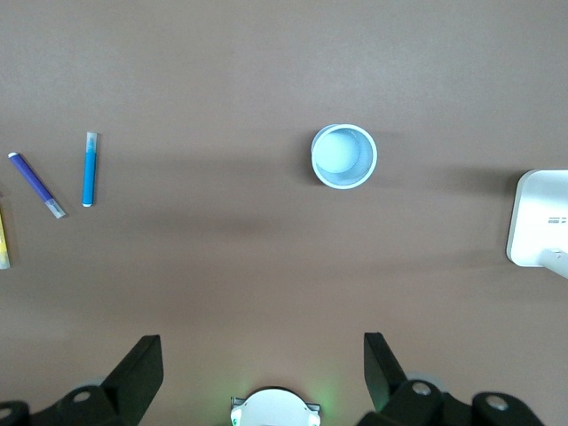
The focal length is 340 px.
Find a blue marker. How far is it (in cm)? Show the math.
Location: (91, 137)
Edges: (87, 206), (92, 133)
Size in pixels = sqrt((92 - 87)^2 + (206 - 133)^2) = 73 px
Real size ≈ 12.8 cm
Depth = focal length * real size / size in pixels = 340 * 12.8 / 73 = 59.6 cm
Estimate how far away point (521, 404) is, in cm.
9.5
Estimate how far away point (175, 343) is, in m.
0.69
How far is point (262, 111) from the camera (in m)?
0.55
